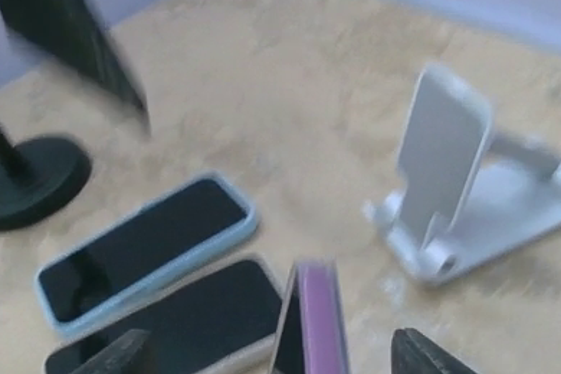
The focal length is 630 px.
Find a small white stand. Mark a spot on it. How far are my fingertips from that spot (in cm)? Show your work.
Where the fingertips would meet: pixel (272, 340), depth ≈ 15.0 cm
Small white stand: pixel (452, 193), depth ≈ 32.1 cm
Ahead = object depth − fingertip depth = 32.1 − 15.0 = 17.1 cm
Right of the fingertips ≈ 9.1 cm
Down from the fingertips ≈ -5.8 cm
Total distance = √(ahead² + right² + down²) = √(17.1² + 9.1² + (-5.8)²) = 20.2 cm
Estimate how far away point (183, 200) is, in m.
0.45
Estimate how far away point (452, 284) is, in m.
0.35
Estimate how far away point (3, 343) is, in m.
0.41
